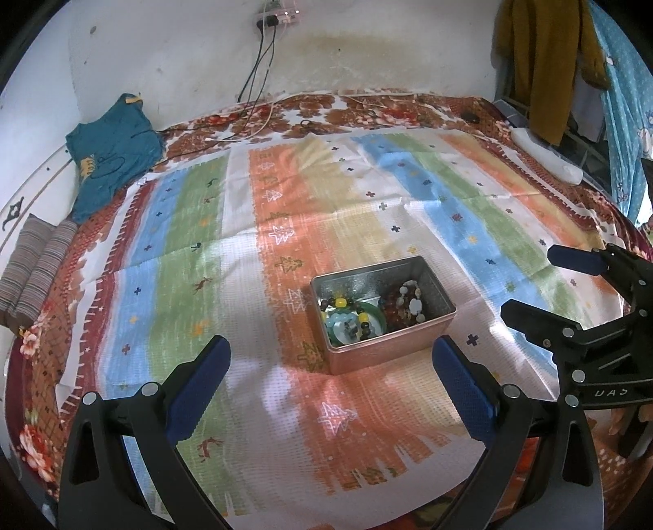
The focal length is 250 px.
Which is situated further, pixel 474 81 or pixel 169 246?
pixel 474 81

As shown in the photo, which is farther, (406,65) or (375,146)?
(406,65)

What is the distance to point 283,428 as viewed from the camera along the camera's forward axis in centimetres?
20.4

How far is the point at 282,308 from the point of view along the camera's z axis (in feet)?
1.029

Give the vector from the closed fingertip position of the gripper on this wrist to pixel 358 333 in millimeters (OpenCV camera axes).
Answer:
(33, 41, 157)

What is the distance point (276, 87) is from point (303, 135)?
0.370 metres

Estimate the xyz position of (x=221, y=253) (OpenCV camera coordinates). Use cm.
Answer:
(-17.6, -2.5, 37.8)

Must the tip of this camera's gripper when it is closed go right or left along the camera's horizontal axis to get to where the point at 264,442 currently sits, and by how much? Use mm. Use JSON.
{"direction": "left", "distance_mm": 64}

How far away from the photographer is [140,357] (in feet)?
0.832

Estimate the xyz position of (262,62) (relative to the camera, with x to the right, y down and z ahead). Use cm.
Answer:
(-27.5, -82.8, 72.4)

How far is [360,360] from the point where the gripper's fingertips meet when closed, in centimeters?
13.0

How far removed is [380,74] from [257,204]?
0.906 m

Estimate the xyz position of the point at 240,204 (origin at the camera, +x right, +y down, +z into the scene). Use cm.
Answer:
(-18.2, -12.9, 47.3)

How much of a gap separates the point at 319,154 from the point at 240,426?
611 millimetres

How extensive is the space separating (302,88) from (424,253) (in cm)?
91.5

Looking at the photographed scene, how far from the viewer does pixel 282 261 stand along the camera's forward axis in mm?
376

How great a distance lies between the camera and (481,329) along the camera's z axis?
273 mm

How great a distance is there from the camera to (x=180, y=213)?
0.461 m

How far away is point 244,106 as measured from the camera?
0.833 metres

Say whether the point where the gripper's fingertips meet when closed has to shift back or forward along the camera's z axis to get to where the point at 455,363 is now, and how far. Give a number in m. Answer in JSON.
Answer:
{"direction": "back", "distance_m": 0.044}

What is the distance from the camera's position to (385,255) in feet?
1.259

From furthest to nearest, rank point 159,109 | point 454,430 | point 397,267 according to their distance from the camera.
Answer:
point 159,109
point 397,267
point 454,430

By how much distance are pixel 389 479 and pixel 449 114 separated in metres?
1.214

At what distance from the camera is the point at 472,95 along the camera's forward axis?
94.4cm

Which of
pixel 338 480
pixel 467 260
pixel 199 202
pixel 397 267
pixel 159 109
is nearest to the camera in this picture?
pixel 338 480

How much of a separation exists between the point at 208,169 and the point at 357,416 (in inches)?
26.02

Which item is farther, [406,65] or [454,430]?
[406,65]
